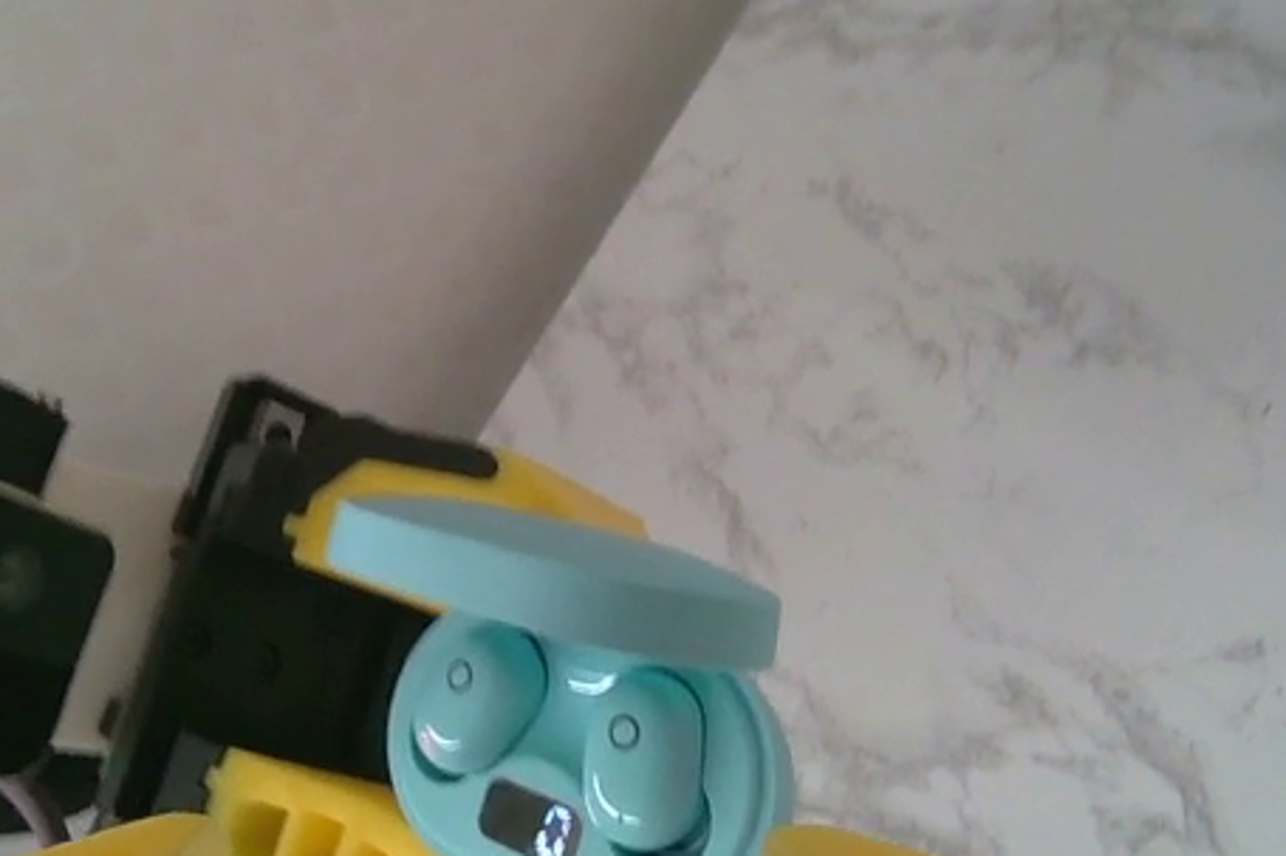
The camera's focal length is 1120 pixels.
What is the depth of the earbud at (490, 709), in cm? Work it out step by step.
True size ~ 1.4 cm
Endpoints: (441, 671), (521, 734)
Size in pixels = sqrt((521 - 441)**2 + (734 - 671)**2) = 102 px
Depth = focal length * true size / size in pixels = 1120 * 1.4 / 102 = 15.4 cm
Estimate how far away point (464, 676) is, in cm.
15.2
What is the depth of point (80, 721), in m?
0.201
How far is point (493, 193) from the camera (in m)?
0.775
